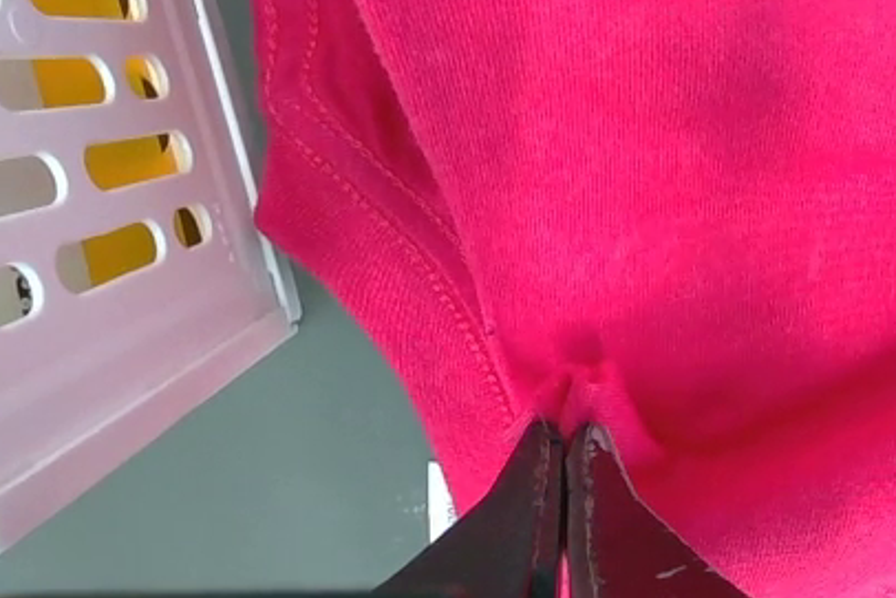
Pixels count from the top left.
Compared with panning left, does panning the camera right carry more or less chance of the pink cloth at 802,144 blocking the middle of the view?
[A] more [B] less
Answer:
[A] more
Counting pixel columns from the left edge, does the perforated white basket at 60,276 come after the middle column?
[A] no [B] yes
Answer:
[A] no
